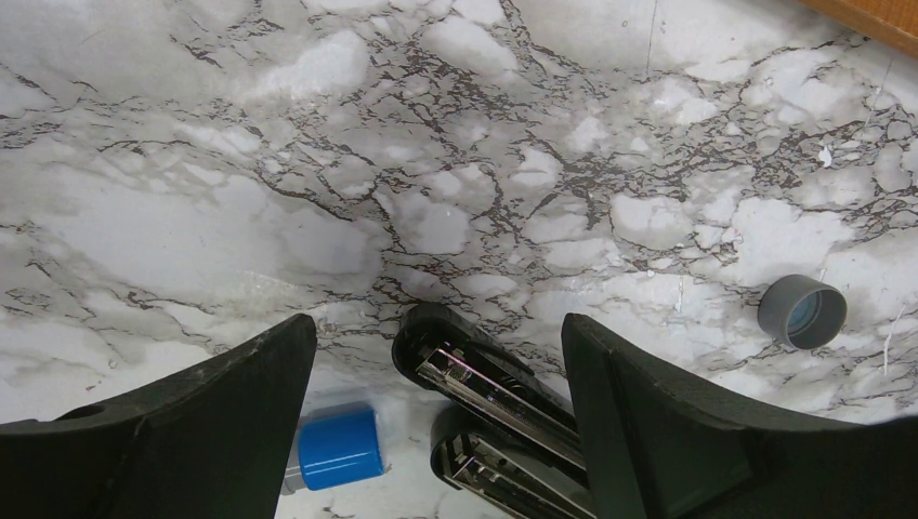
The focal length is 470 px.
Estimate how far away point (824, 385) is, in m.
0.245
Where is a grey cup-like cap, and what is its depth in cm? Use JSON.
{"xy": [801, 307], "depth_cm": 22.4}
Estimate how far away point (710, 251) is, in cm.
21.0
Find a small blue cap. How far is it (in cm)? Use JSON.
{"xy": [339, 443], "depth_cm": 18.7}
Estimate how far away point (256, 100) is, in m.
0.163
